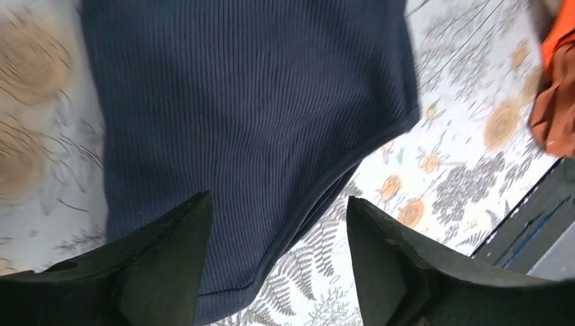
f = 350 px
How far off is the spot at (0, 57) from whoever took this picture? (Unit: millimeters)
It's 123 mm away.
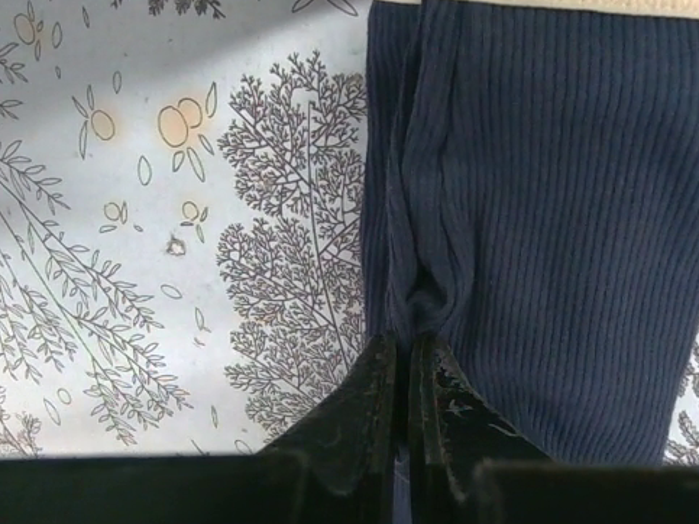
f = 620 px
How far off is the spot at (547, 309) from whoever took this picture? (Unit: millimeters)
It's 142 mm away.
